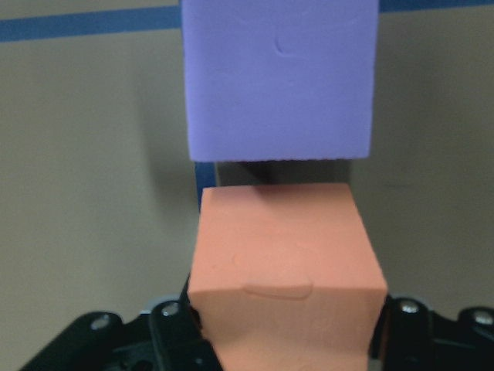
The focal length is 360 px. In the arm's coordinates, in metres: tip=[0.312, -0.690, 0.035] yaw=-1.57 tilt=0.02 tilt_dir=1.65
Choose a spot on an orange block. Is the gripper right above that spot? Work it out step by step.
Orange block: at (285, 263)
Going straight down, the gripper lands at: (279, 272)
Gap right in the image: about 0.001 m
Gap up in the image: about 0.020 m
Image right, in the arm's axes = (cos(yaw), sin(yaw)) = (cos(-1.57), sin(-1.57)) = (0.001, -1.000)
Image up, in the arm's axes = (-sin(yaw), cos(yaw)) = (1.000, 0.001)
Move = gap right * image right + gap up * image up = 0.001 * (0.001, -1.000) + 0.020 * (1.000, 0.001) = (0.020, -0.001) m
Target = tip + move = (0.312, -0.690) + (0.020, -0.001) = (0.332, -0.691) m
Distance to move = sqrt(0.020^2 + (-0.001)^2) = 0.02002 m
Lined up (within 0.02 m)? 0.02002 >= 0.02, so no
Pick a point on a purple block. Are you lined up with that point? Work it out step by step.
Purple block: at (282, 76)
Going straight down, the gripper lands at: (279, 272)
Gap right in the image: about 0.000 m
Gap up in the image: about 0.080 m
Image right, in the arm's axes = (cos(yaw), sin(yaw)) = (cos(-1.57), sin(-1.57)) = (0.001, -1.000)
Image up, in the arm's axes = (-sin(yaw), cos(yaw)) = (1.000, 0.001)
Move = gap right * image right + gap up * image up = 0.000 * (0.001, -1.000) + 0.080 * (1.000, 0.001) = (0.080, 0.000) m
Target = tip + move = (0.312, -0.690) + (0.080, 0.000) = (0.392, -0.690) m
Distance to move = sqrt(0.080^2 + 0.000^2) = 0.080 m
Lined up (within 0.02 m)? 0.080 >= 0.02, so no
